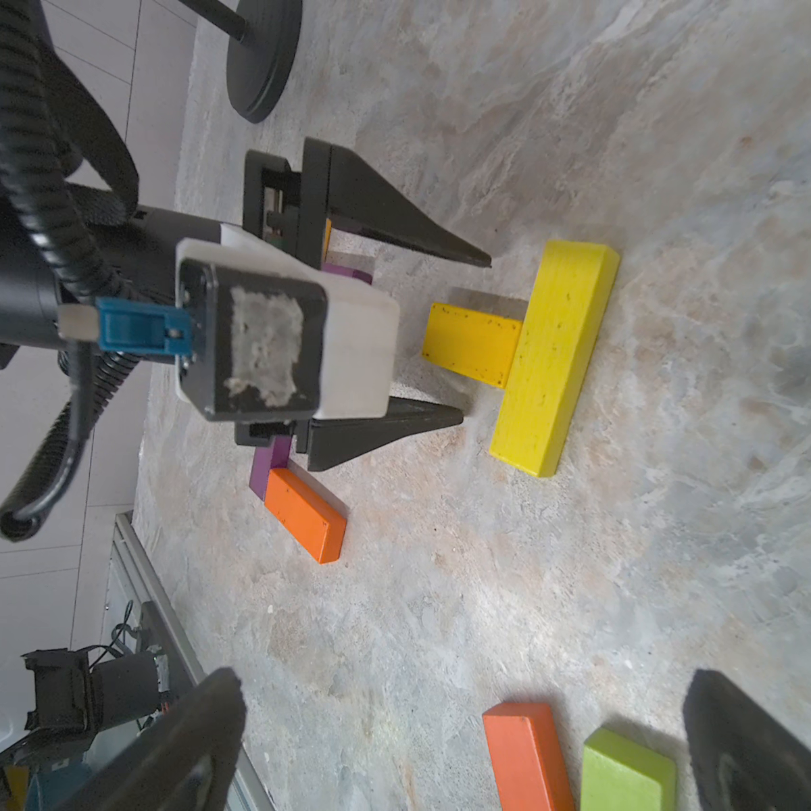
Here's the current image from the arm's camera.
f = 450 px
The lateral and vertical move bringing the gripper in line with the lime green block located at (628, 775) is 2.3 inches right and 3.5 inches down.
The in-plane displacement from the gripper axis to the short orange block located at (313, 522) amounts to 4.1 inches left and 4.1 inches down.
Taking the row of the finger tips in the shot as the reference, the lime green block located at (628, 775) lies below it.
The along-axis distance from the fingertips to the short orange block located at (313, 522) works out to 7.4 inches.
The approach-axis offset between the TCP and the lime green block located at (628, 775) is 1.3 inches.
